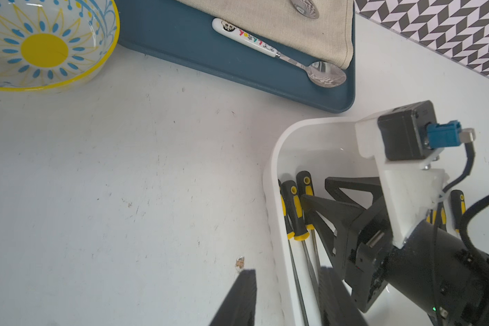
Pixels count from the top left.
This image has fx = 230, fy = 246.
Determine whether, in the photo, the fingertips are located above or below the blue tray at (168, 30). below
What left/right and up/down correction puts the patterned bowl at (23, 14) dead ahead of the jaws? left by 23.8 cm; up by 8.8 cm
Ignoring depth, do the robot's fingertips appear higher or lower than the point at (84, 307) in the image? higher
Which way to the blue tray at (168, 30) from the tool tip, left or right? left
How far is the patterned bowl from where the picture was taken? 22.2 cm
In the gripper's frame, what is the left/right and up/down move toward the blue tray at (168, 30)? left by 12.4 cm; up by 7.1 cm
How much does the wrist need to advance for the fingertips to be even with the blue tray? 24.3 cm
